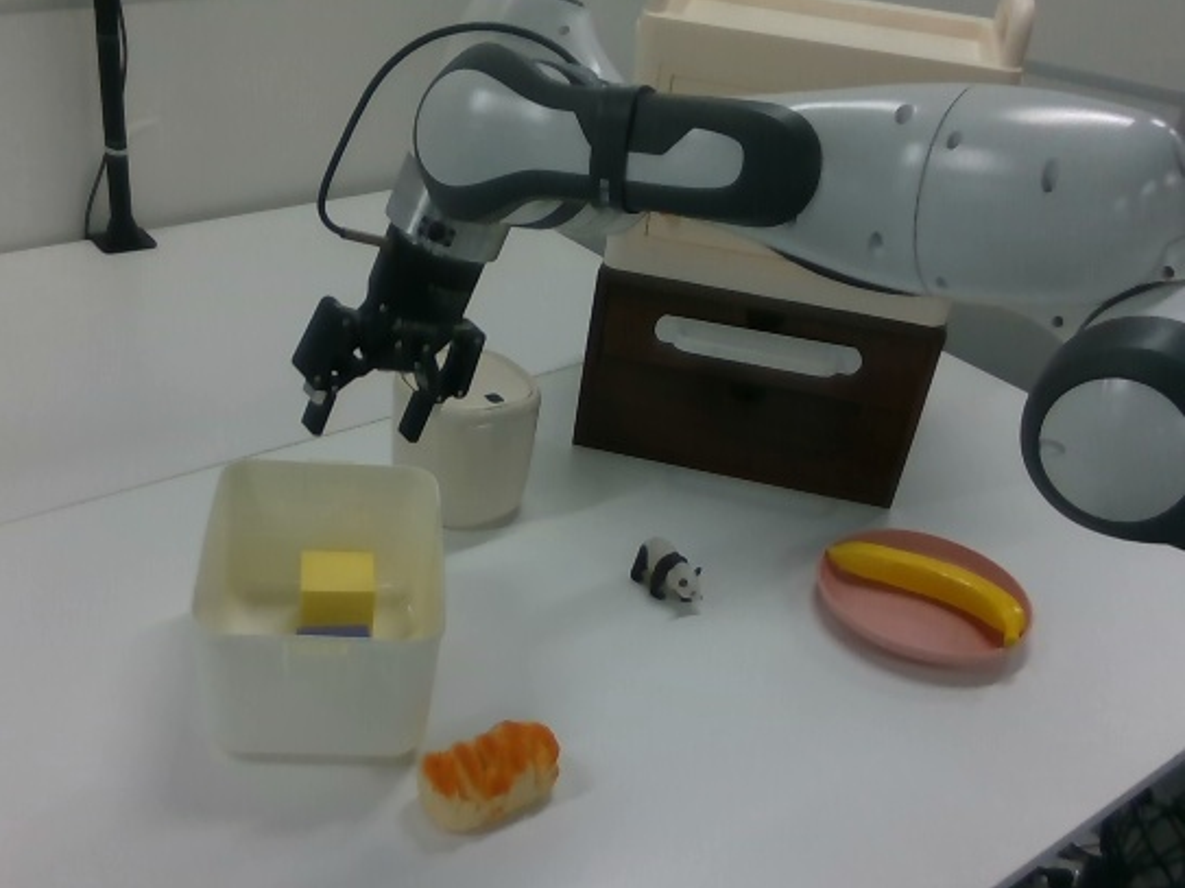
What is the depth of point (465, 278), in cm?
94.4
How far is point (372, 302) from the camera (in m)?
0.96
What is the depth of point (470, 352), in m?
1.02
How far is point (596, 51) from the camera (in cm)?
85.5
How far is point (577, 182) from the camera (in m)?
0.74
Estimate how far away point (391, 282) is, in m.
0.94
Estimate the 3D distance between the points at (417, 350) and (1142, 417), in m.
0.54
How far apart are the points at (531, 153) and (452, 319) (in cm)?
22.8
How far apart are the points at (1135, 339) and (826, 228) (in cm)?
16.6
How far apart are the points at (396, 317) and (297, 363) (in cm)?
7.8
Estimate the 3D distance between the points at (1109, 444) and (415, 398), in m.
0.57
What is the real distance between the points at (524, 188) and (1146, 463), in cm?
36.1
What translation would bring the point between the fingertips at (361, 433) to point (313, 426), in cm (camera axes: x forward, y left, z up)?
-3.8, 3.2, 0.3
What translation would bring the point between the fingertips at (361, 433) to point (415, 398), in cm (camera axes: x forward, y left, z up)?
1.8, -4.1, 2.8
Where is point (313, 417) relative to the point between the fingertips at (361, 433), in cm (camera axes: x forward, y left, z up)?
-4.3, 3.1, 0.9
